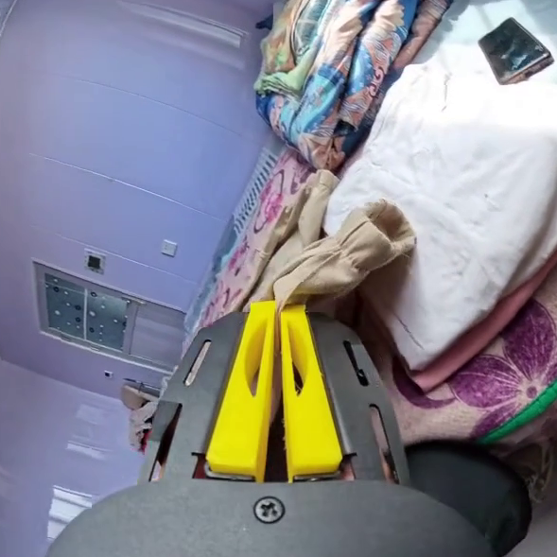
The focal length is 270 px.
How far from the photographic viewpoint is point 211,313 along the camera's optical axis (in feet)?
4.29

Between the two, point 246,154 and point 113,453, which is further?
point 113,453

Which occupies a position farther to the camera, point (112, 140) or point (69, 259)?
point (69, 259)

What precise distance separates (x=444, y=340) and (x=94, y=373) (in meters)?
3.42

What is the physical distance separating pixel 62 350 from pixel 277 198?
9.676 feet

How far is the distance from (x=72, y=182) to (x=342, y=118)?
1960 mm

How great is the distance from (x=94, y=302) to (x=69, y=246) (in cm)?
57.5

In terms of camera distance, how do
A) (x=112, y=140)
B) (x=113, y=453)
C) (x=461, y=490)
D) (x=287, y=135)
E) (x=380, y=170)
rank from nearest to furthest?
(x=461, y=490) → (x=380, y=170) → (x=287, y=135) → (x=112, y=140) → (x=113, y=453)

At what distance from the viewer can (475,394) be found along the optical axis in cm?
18.8

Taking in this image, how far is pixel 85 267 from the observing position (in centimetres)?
190.1

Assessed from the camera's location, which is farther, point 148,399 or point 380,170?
point 148,399

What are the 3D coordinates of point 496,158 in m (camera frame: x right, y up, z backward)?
(0.201, 0.117, -0.186)

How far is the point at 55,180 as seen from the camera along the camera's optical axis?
1.49m

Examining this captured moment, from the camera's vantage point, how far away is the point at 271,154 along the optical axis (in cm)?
139.4

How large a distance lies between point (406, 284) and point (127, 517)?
0.27 m

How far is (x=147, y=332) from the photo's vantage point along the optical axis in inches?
93.33

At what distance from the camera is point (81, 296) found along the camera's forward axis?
80.36 inches

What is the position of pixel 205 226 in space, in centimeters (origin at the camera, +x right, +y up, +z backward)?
(-52.6, 38.3, -188.8)

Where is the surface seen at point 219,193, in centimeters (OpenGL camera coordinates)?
(-40.1, 59.0, -177.7)

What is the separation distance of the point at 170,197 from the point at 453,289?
1874 millimetres

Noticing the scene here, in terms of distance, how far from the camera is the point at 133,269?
198.8cm

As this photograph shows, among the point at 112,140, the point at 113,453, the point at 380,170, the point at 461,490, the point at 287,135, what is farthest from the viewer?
the point at 113,453

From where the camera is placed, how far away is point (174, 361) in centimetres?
267.9
